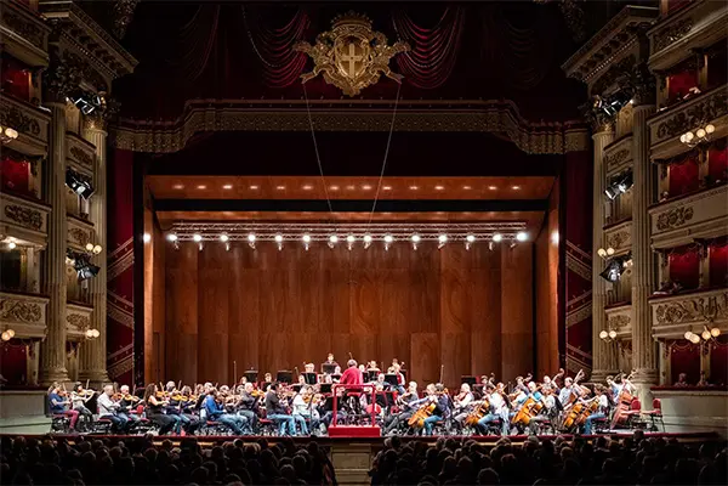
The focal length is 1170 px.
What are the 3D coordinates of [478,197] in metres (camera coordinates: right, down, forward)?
(3.28, -1.30, 33.53)

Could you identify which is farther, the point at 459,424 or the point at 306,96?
the point at 306,96

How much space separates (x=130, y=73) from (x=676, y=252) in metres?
14.3

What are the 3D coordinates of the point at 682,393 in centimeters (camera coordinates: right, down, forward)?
(648, 305, 2383)

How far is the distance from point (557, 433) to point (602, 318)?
5.52 metres

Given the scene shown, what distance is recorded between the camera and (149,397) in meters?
23.0

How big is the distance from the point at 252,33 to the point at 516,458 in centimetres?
2047

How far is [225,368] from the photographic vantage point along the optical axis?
113 feet

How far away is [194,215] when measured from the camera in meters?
33.8

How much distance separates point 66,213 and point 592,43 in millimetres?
12865

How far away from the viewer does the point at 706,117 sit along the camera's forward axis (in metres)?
23.5

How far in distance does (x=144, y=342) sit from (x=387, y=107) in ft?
29.3

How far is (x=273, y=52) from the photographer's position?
99.8 feet

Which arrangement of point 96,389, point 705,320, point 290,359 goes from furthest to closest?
point 290,359 > point 96,389 > point 705,320

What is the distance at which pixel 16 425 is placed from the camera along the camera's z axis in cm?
2275

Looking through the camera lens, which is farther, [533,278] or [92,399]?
[533,278]

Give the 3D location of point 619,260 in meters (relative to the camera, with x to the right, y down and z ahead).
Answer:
(6.09, 0.42, 27.94)

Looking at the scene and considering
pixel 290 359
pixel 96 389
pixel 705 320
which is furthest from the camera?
pixel 290 359

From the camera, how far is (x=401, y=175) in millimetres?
31938

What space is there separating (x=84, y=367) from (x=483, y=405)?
33.3 ft

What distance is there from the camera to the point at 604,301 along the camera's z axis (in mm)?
28938

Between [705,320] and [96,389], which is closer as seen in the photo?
[705,320]

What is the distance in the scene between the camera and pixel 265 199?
3350 centimetres
